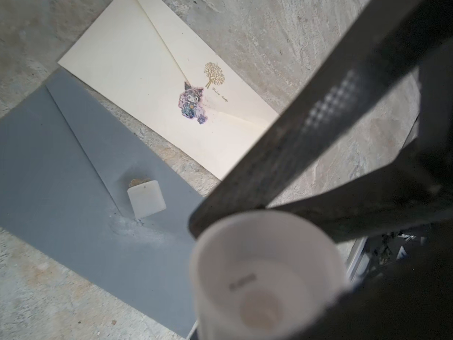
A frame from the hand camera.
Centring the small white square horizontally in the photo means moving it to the right.
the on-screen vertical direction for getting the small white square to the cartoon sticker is up
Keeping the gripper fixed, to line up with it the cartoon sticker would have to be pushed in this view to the right.
